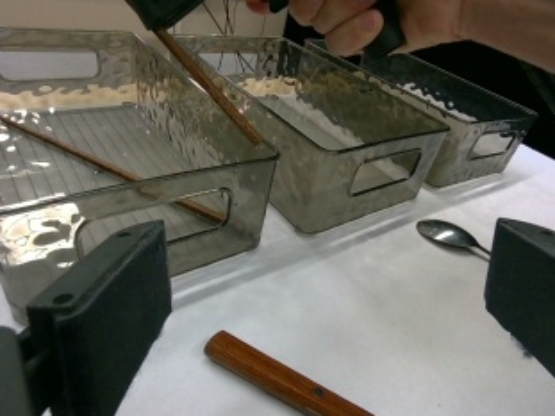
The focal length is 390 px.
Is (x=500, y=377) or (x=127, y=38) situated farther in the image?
(x=127, y=38)

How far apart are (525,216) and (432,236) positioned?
0.448 feet

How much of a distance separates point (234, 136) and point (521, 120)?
0.323 meters

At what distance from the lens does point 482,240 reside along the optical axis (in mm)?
339

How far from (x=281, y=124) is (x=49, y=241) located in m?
0.165

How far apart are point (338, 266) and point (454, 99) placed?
35.3 centimetres

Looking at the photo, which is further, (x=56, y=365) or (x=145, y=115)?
(x=145, y=115)

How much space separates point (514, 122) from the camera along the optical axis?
395 millimetres

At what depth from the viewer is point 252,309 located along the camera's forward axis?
0.776 feet

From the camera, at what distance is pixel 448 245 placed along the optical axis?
0.324 meters

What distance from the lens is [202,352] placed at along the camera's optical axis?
0.682 feet

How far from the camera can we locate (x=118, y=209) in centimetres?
19.2

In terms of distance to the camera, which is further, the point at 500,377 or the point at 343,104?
the point at 343,104

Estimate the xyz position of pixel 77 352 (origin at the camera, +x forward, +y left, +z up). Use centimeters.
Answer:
(6.3, 3.2, -2.3)

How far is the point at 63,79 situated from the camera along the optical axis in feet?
1.260

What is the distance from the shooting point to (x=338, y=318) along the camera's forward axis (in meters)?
0.241

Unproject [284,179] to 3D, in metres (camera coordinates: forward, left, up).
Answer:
(0.297, -0.006, 0.022)
